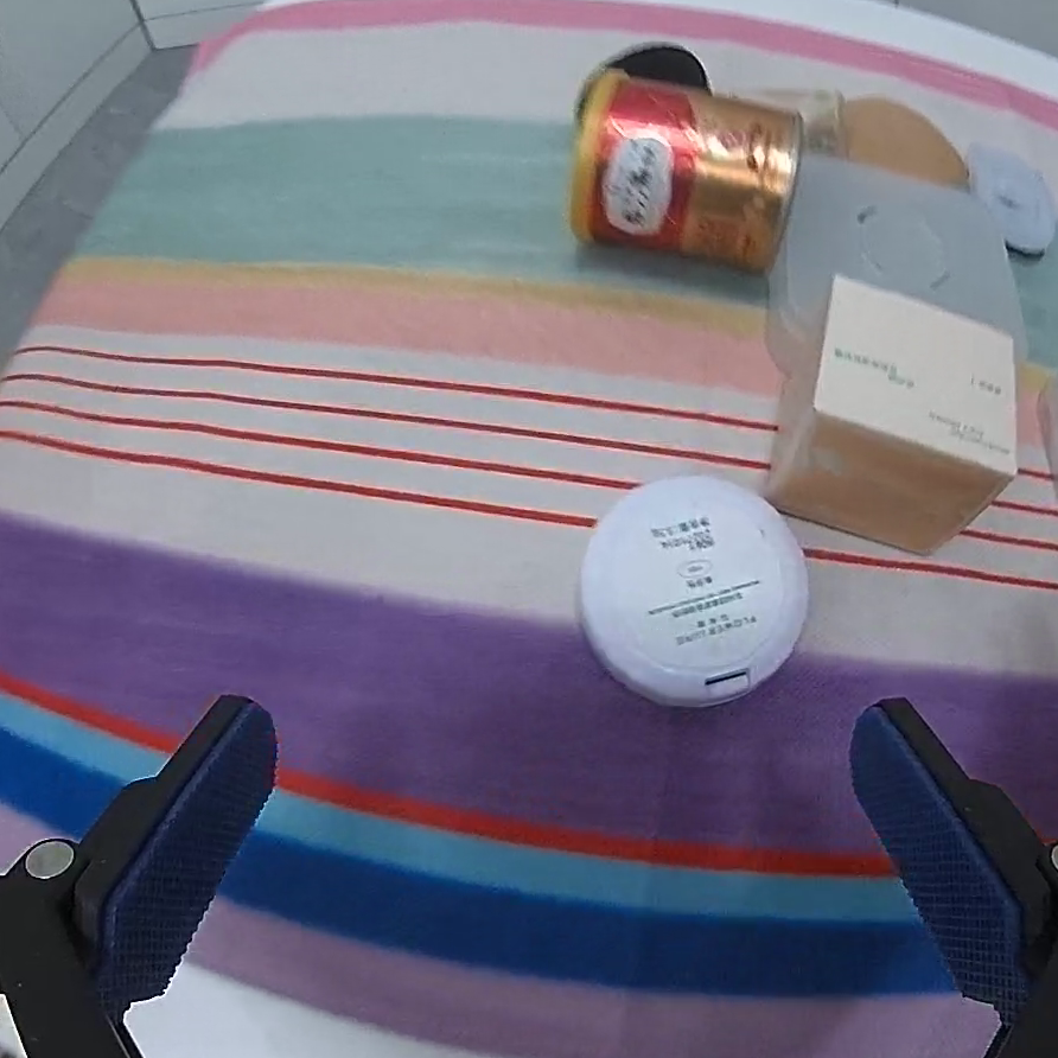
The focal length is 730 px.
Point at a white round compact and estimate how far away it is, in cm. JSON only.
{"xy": [693, 593], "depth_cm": 16.5}
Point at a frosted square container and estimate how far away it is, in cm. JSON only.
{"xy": [906, 259], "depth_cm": 19.5}
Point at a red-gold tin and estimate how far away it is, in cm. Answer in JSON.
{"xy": [687, 176], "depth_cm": 18.4}
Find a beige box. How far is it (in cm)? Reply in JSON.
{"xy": [906, 413], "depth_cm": 14.5}
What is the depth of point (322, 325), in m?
0.218
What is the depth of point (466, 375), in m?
0.209
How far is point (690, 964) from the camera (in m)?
0.145
